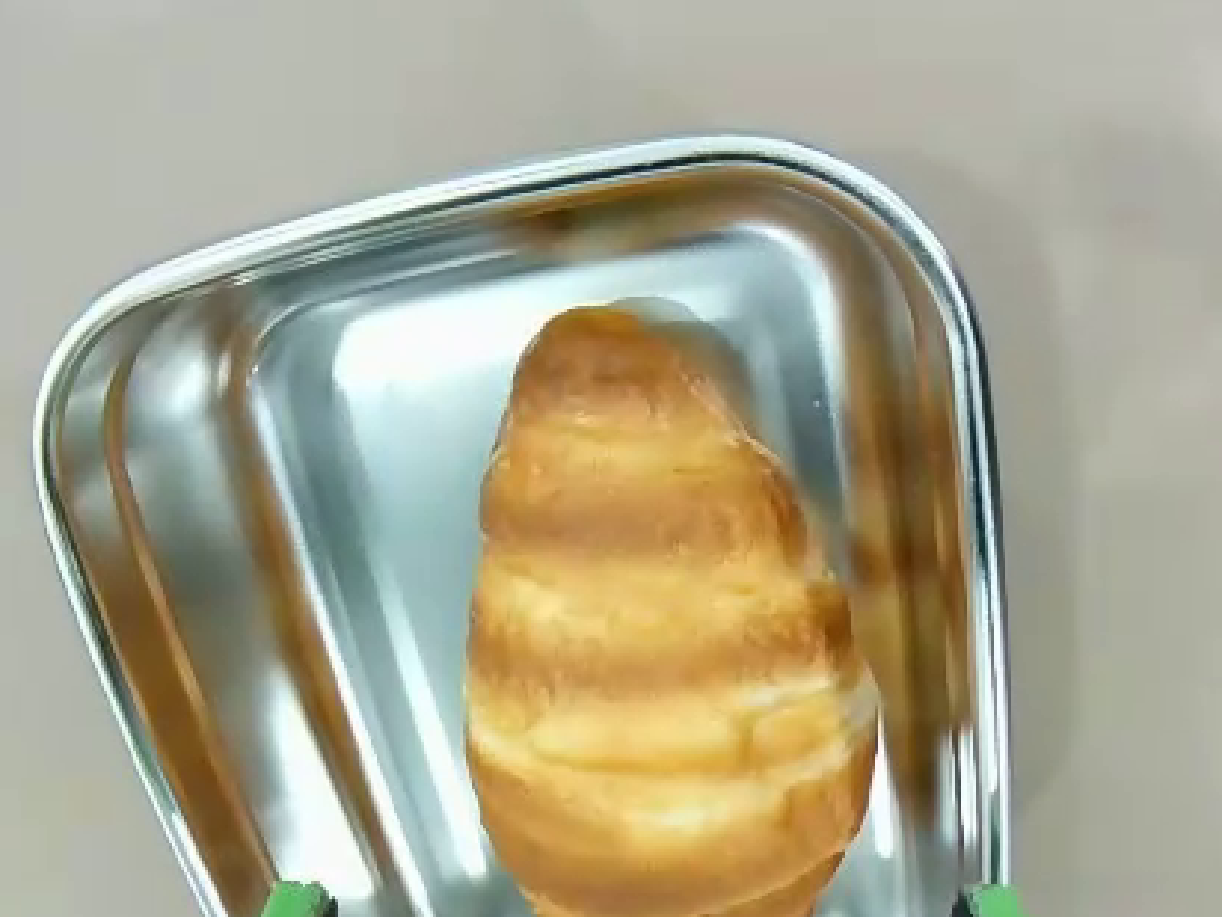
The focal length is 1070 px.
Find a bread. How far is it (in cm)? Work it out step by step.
Pixel: (668, 675)
Opposite edges: (467, 685), (873, 685)
Size in pixels = 873 - 467 = 406 px
Actual size ~ 6.4 cm
Depth = focal length * actual size / size in pixels = 1070 * 6.4 / 406 = 16.9 cm
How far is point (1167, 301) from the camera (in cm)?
16.4
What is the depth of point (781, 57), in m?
0.16
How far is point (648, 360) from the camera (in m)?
0.15
